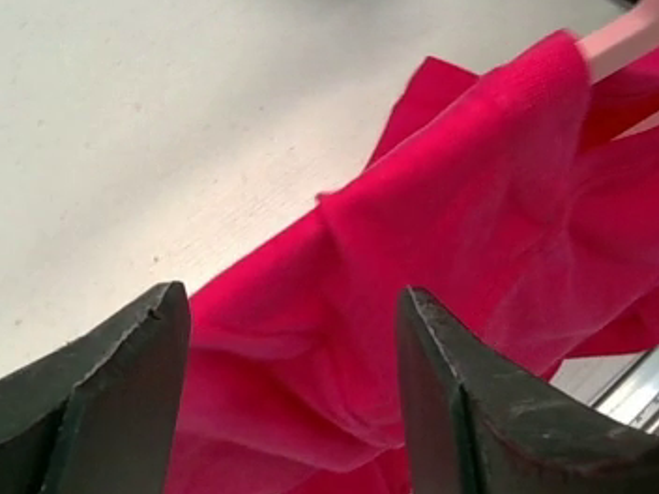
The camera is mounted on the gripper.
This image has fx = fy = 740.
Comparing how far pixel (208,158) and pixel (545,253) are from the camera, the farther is pixel (208,158).
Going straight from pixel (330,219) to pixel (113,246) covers 13.5in.
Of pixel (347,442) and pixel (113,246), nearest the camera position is pixel (347,442).
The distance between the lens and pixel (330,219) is 7.0in.
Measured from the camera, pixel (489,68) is 21.5in away.
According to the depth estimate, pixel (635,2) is 22.4in from the camera.
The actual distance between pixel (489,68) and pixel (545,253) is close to 13.4in.
